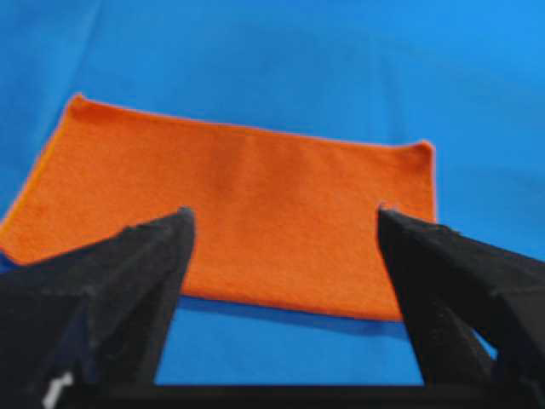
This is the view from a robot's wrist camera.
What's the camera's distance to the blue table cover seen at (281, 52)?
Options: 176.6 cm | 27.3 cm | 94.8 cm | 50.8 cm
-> 50.8 cm
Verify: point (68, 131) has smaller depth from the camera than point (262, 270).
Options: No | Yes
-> No
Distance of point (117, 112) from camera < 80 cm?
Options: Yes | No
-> Yes
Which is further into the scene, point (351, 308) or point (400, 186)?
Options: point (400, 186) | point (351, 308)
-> point (400, 186)
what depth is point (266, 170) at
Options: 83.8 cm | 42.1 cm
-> 42.1 cm
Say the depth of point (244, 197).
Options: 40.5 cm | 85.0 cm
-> 40.5 cm
